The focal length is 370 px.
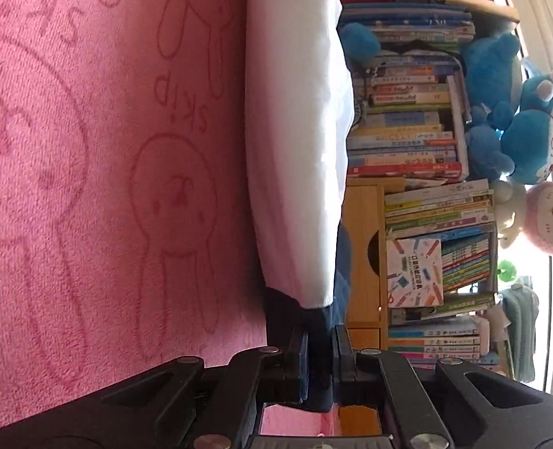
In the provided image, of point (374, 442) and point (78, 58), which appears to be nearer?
point (374, 442)

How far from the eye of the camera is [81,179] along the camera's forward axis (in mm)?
109

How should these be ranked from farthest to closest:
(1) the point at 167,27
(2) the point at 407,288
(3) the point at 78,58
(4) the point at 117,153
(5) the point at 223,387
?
1. (2) the point at 407,288
2. (1) the point at 167,27
3. (4) the point at 117,153
4. (3) the point at 78,58
5. (5) the point at 223,387

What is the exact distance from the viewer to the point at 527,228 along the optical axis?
622 millimetres

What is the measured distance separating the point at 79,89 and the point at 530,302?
0.757 m

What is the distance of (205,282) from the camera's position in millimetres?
188

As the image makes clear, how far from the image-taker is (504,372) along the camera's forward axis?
21.66 inches

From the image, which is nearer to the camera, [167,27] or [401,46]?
[167,27]

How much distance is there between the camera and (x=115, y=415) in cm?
6.1

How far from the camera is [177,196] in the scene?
0.168 m

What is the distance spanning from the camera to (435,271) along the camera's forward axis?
568 mm

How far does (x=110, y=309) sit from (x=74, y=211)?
0.036 metres

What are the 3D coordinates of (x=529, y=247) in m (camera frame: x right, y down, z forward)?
(0.527, 0.041, 0.644)

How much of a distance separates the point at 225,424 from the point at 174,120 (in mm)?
140

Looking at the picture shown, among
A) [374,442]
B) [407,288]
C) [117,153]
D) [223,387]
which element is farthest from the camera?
[407,288]

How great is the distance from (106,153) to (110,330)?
0.203 ft

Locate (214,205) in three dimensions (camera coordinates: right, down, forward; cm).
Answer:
(-3.4, -1.1, 20.2)

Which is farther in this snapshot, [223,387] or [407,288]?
[407,288]

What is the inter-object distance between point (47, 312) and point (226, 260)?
5.07 inches

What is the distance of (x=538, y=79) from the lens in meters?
0.558

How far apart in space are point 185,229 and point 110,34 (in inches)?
3.75

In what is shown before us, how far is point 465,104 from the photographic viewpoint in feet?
1.976

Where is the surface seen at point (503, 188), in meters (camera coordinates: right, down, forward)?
(0.435, -0.077, 0.617)
